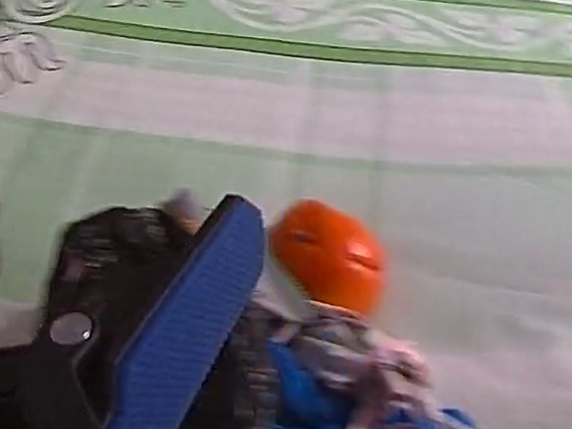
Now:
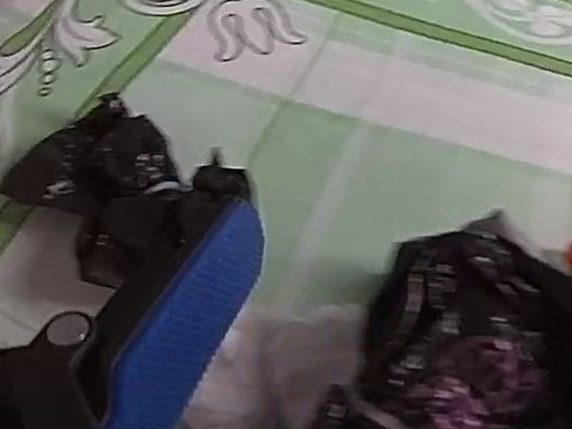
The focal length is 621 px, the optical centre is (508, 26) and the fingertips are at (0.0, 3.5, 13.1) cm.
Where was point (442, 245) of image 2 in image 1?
[101, 222]
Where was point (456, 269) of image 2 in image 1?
[114, 243]
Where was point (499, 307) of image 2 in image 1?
[150, 277]
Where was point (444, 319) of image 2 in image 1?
[96, 289]
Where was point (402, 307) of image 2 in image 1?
[61, 281]
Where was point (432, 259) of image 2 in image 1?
[90, 235]
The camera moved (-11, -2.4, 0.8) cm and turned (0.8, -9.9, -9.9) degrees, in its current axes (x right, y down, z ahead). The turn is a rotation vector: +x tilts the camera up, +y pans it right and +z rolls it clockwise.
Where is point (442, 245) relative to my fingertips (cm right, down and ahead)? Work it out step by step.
Same point in image 1: (101, 222)
Lens distortion: too large to triangulate
Depth by eye: about 20.8 cm
Right of the camera: about -2.3 cm
Down from the camera: about 7.7 cm
Offset = (right, down, depth) - fingertips = (-2.3, 7.7, 20.8) - (0.0, 3.5, 13.1) = (-2.3, 4.2, 7.7) cm
Is that point where the fingertips would close? no
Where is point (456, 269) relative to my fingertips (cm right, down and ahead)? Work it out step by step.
Same point in image 1: (114, 243)
Lens distortion: too large to triangulate
Depth by eye: about 20.2 cm
Right of the camera: about -1.8 cm
Down from the camera: about 8.4 cm
Offset = (right, down, depth) - fingertips = (-1.8, 8.4, 20.2) - (0.0, 3.5, 13.1) = (-1.8, 4.9, 7.1) cm
Is that point where the fingertips would close? no
